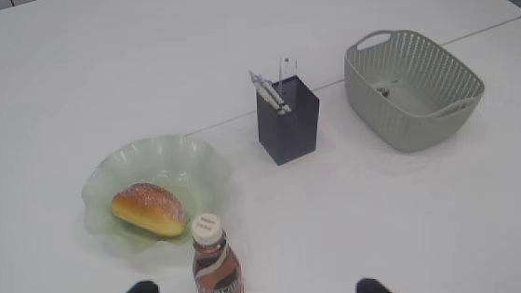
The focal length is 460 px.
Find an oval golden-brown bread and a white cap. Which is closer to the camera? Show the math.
Oval golden-brown bread: at (146, 205), depth ≈ 63.0 cm
White cap: at (206, 228), depth ≈ 47.3 cm
Comparison: 47.3 < 63.0
Answer: white cap
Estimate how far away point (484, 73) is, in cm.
84.5
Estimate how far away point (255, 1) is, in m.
1.054
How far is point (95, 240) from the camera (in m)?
0.675
